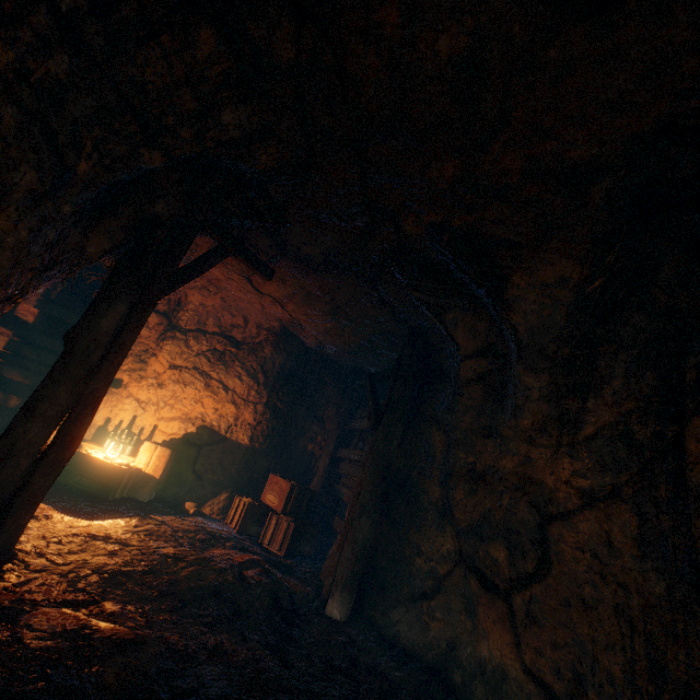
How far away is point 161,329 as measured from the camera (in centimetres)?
834

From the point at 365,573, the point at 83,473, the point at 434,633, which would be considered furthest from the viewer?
the point at 83,473

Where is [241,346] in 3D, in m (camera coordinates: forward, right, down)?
(8.84, -2.75, -0.10)

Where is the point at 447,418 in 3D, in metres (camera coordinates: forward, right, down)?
(5.38, 1.50, 1.05)

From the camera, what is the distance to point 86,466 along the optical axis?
6434 mm

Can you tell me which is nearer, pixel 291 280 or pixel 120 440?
pixel 291 280

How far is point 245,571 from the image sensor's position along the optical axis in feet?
16.0

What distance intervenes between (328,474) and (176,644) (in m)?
5.61

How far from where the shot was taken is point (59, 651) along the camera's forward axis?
245cm

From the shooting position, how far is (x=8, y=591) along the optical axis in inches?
118

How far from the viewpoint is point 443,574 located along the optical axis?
4559 mm

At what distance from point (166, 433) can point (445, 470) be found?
21.4 feet

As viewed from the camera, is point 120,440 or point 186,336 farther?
point 186,336

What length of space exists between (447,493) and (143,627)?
145 inches

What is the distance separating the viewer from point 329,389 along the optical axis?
9.60 meters

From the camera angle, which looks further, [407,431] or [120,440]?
[120,440]

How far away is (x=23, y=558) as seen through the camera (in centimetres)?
345

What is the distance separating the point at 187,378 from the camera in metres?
8.45

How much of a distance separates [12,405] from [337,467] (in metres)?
7.08

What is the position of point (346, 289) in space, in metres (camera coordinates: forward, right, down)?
(5.73, -0.06, -0.99)

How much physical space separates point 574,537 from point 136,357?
8758 millimetres

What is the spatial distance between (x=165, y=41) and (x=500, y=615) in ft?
19.1

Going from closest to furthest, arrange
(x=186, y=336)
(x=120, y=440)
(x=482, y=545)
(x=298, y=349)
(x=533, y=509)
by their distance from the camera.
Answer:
1. (x=533, y=509)
2. (x=482, y=545)
3. (x=120, y=440)
4. (x=186, y=336)
5. (x=298, y=349)
